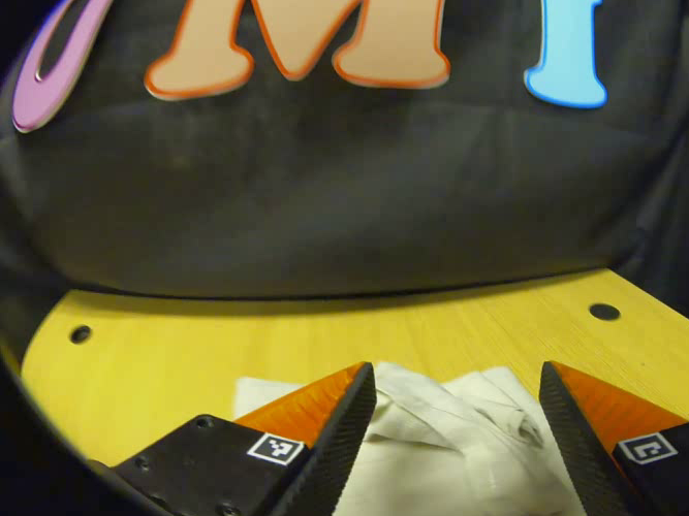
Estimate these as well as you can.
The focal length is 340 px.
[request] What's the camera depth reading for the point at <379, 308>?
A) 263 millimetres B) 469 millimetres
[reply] B)
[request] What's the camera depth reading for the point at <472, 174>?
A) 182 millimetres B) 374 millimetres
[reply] B)
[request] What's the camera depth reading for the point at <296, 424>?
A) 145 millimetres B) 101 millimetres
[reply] B)
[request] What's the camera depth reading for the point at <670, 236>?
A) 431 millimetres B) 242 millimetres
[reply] A)
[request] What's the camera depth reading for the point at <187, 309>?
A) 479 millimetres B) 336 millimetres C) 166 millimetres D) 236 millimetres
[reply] A)
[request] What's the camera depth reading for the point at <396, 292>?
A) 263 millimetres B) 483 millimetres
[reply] B)
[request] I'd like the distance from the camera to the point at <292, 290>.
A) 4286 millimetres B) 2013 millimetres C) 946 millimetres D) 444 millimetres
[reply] D)
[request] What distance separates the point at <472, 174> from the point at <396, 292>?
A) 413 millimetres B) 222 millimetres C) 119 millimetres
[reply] B)
